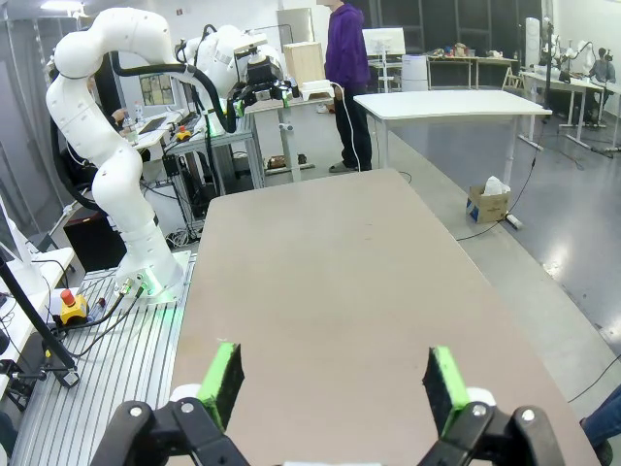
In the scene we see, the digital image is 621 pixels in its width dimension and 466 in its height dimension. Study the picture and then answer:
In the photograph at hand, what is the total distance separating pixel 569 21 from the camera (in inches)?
145.81

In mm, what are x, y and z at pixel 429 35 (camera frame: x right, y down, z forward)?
(2054, -3659, 5028)

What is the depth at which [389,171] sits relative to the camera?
108.7cm

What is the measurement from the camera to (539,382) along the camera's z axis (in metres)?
0.427

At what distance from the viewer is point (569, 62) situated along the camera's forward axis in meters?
3.572

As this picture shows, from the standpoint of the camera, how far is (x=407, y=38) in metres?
5.065

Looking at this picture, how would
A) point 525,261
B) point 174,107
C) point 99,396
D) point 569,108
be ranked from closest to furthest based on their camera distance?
point 99,396 < point 525,261 < point 174,107 < point 569,108

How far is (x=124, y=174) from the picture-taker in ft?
2.413

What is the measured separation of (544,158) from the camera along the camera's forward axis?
3181 millimetres

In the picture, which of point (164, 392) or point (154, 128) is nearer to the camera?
point (164, 392)

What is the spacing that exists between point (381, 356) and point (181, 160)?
2.192m

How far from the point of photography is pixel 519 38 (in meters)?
4.822

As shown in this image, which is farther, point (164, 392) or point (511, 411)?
point (164, 392)

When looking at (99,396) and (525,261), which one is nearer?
(99,396)

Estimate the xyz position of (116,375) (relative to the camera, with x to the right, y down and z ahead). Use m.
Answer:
(-0.466, 0.309, 0.709)

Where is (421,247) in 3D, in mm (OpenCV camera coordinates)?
(245, 1, 743)

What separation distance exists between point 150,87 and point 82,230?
155.9cm

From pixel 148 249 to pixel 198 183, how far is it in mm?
1861

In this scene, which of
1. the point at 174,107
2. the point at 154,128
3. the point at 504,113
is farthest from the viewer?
the point at 174,107

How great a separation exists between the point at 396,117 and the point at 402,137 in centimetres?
258.9

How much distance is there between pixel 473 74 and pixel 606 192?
3.764 meters

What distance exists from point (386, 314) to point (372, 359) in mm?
104

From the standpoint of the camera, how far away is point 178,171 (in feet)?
7.423
